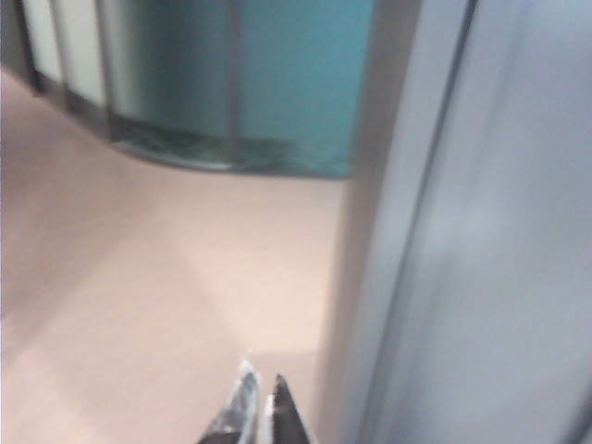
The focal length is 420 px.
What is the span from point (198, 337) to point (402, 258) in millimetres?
1323

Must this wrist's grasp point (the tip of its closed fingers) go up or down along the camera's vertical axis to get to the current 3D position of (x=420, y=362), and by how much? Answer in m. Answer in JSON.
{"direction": "down", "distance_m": 0.066}

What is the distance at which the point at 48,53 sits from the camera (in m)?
3.03

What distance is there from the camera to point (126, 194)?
2.28 metres

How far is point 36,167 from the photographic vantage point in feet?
7.99

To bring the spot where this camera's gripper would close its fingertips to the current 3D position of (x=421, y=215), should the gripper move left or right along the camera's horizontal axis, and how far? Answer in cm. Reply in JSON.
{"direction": "right", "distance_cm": 7.9}

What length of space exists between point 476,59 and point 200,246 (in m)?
1.81

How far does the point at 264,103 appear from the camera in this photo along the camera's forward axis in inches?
100.11

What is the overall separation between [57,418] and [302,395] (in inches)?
27.03

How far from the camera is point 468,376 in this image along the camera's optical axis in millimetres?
333

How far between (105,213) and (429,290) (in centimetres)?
211.1

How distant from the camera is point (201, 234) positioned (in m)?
2.02

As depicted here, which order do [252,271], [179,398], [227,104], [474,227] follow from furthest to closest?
1. [227,104]
2. [252,271]
3. [179,398]
4. [474,227]

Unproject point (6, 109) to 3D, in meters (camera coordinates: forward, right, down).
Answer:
(3.209, -2.274, -0.867)

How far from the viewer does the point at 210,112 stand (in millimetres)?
2540

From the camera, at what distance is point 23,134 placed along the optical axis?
282.7 centimetres

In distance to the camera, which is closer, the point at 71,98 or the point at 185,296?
the point at 185,296

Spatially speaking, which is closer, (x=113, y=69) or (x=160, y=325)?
(x=160, y=325)

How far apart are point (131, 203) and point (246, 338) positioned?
112.4 cm

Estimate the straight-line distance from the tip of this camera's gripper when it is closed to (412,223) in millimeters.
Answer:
178

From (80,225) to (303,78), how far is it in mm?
1461

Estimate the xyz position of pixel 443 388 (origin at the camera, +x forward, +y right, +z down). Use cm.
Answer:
(33.5, 11.1, 13.1)

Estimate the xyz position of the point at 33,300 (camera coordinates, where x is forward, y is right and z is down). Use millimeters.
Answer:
(1528, -978, 279)

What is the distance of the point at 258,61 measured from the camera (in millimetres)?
2424

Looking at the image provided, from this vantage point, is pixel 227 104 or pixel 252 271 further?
pixel 227 104

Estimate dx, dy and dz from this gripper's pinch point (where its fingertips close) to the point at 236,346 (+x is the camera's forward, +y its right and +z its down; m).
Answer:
(1.342, -0.222, 0.384)

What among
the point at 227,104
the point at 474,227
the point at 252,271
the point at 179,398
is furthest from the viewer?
the point at 227,104
